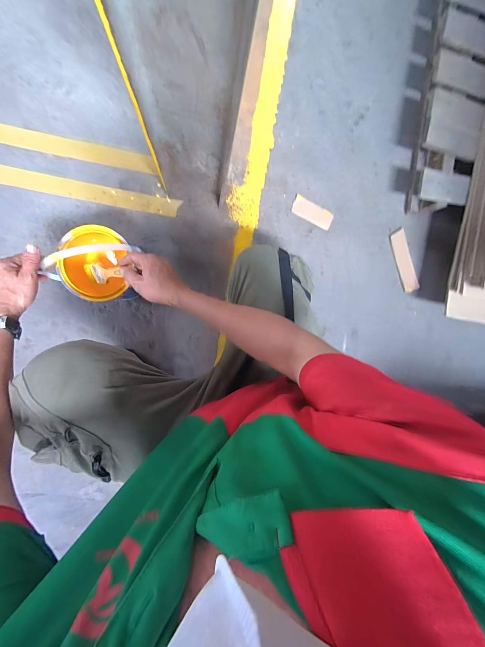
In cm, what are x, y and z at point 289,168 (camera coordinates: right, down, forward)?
(14.1, -47.0, 78.0)

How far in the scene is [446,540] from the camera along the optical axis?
138mm

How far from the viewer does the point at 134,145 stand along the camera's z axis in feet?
2.325

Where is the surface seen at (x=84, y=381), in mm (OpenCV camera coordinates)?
(-200, 73, 326)

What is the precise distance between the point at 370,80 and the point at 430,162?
12.17 inches

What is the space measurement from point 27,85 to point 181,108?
0.586 meters

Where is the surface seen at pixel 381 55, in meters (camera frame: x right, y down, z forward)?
(0.422, -0.815, 0.785)

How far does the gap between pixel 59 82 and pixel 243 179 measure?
0.532 m

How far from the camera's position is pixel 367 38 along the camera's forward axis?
0.774 metres

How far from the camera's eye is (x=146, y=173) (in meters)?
0.714

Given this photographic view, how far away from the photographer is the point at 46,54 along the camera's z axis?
66.8 centimetres

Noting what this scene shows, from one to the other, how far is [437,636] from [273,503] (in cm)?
8.9

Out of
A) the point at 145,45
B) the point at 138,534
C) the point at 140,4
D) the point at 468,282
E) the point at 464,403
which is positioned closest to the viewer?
the point at 138,534

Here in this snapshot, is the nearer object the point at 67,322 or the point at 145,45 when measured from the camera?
the point at 145,45

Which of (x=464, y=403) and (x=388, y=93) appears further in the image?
(x=464, y=403)

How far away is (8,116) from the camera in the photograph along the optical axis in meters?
0.678

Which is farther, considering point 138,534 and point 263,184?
point 263,184

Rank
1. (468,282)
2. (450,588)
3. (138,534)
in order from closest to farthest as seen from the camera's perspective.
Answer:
(450,588) → (138,534) → (468,282)

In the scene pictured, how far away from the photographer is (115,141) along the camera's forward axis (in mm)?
708

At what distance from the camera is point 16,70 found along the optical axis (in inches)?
25.96

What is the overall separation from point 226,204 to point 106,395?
62.3 cm

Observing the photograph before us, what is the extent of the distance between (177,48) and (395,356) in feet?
3.155

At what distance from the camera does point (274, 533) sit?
0.150 metres
